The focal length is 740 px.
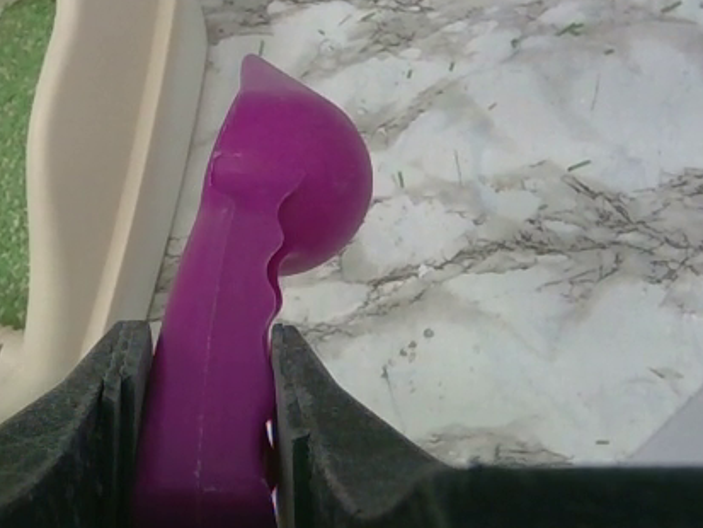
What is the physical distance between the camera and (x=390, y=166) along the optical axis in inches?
18.37

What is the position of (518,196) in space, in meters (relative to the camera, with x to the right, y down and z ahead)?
(0.093, -0.039, 0.440)

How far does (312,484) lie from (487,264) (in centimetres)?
38.1

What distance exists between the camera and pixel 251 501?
0.108m

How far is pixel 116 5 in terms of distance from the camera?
40.0cm

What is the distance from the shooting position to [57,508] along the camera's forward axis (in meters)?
0.066

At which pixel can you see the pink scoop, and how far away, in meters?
(283, 189), 0.196 meters

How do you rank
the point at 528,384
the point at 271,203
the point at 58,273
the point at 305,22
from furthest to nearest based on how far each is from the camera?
1. the point at 305,22
2. the point at 528,384
3. the point at 58,273
4. the point at 271,203

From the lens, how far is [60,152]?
38.2 centimetres

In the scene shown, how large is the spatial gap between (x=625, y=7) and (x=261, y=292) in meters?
0.358

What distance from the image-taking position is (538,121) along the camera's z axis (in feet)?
1.445

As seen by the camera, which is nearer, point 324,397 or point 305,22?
point 324,397

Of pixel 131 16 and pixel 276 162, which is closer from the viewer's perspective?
pixel 276 162

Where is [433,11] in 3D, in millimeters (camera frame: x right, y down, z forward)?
(49, -157, 466)

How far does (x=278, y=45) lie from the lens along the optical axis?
0.500 metres

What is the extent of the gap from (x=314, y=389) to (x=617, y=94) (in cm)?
37.2

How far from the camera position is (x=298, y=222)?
0.199m
